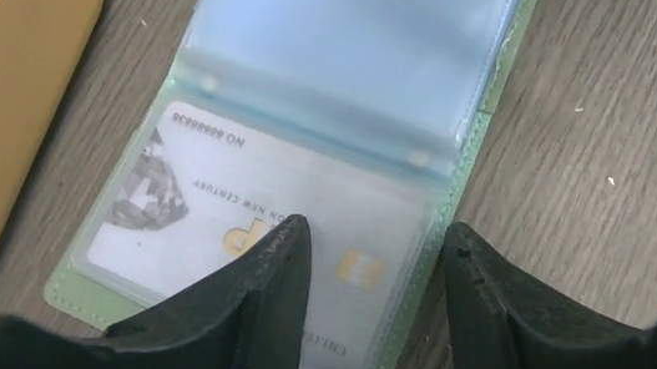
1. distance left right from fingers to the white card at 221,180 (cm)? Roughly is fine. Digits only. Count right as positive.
-5
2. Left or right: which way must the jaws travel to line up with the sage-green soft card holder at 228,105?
left
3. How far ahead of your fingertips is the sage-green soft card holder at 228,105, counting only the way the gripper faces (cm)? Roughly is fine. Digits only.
4
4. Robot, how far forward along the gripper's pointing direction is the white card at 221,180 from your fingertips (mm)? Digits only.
17
